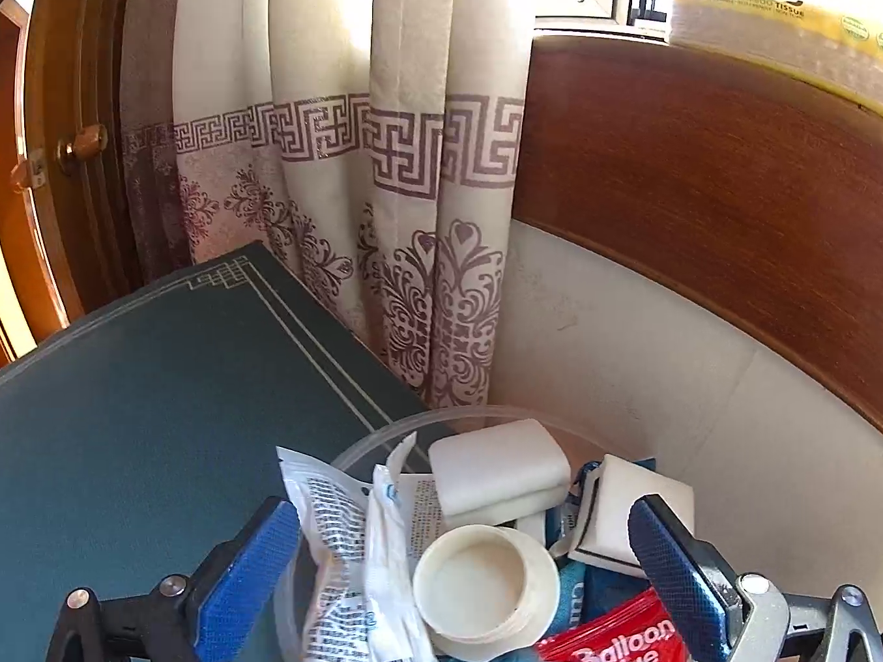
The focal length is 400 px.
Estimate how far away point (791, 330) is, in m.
0.13
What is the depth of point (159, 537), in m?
0.19
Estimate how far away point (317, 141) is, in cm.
24.3
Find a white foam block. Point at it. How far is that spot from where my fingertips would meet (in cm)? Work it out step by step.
Where the fingertips would meet: pixel (466, 487), depth ≈ 13.1 cm
White foam block: pixel (501, 472), depth ≈ 17.6 cm
Forward = object depth - fingertip depth = 17.6 - 13.1 = 4.5 cm
Right of the fingertips ≈ 1.6 cm
Down from the fingertips ≈ 0.5 cm
Straight-line distance = sqrt(forward^2 + right^2 + down^2) = sqrt(4.5^2 + 1.6^2 + 0.5^2) = 4.8 cm
